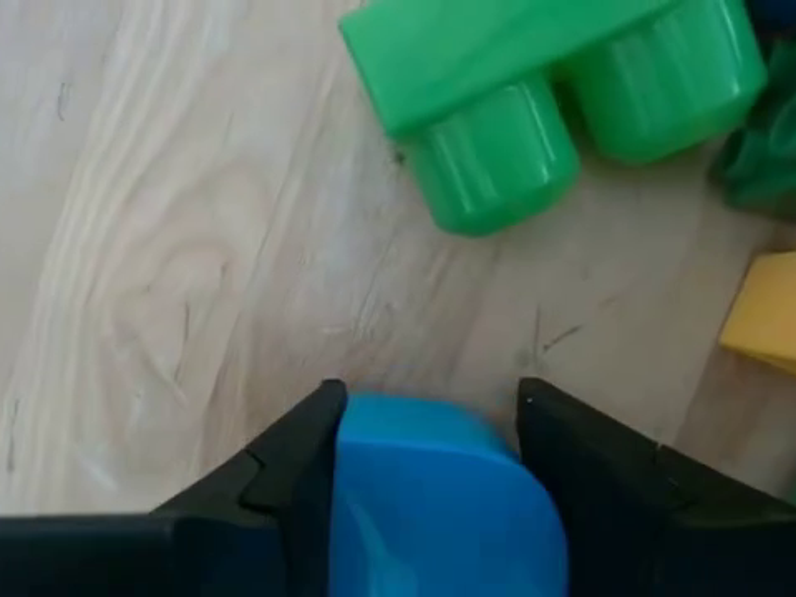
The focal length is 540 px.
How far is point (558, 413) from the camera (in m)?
0.09
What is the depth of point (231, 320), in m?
0.12
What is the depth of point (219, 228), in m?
0.12
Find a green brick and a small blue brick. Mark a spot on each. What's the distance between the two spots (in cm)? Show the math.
Green brick: at (539, 83), depth ~ 8.4 cm
Small blue brick: at (433, 495), depth ~ 8.1 cm
Gap in the image plane ~ 6.6 cm
Depth gap = 8.4 - 8.1 = 0.3 cm
Straight-line distance = sqrt(gap in the image plane**2 + depth gap**2) = sqrt(6.6**2 + 0.3**2) = 6.6 cm
